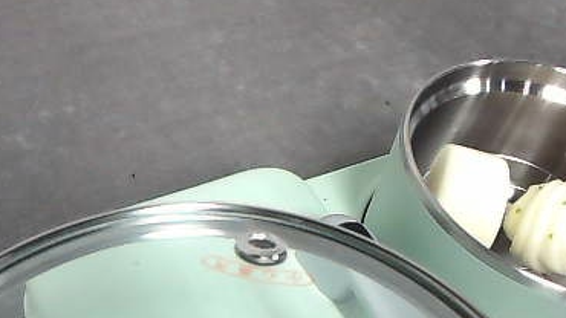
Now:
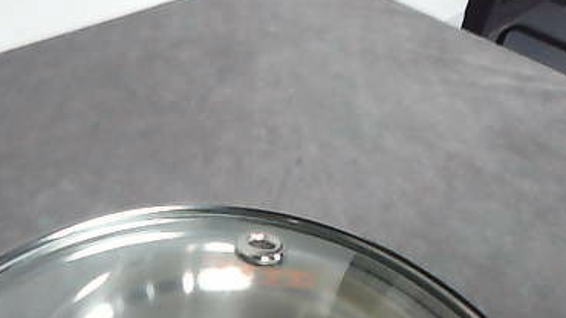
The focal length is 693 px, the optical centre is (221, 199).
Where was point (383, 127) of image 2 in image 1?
out of view
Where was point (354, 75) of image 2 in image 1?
out of view
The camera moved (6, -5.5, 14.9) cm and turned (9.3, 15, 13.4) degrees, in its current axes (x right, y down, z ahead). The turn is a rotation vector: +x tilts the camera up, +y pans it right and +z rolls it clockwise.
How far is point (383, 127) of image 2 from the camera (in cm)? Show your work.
In image 1: out of view, so can't triangulate
Depth by eye ~ 64.8 cm
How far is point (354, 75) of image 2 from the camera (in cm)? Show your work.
In image 1: out of view, so can't triangulate
Depth by eye ~ 71.7 cm
